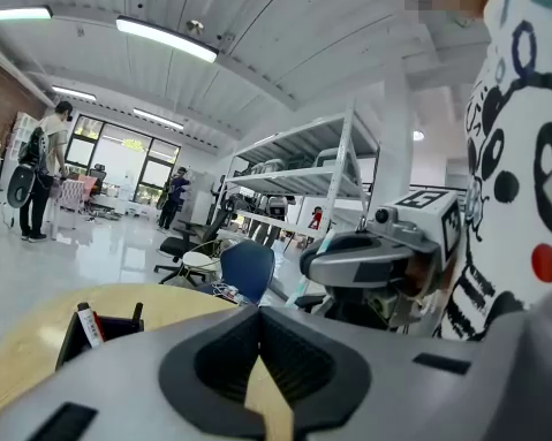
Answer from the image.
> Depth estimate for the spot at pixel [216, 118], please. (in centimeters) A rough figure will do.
Approximately 352cm.
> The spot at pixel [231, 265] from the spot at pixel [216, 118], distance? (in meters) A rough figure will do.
Approximately 3.67m.
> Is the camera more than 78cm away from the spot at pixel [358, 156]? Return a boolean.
True
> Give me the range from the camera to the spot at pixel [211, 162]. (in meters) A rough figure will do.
Approximately 5.01m.
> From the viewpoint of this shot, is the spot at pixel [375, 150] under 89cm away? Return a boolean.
False
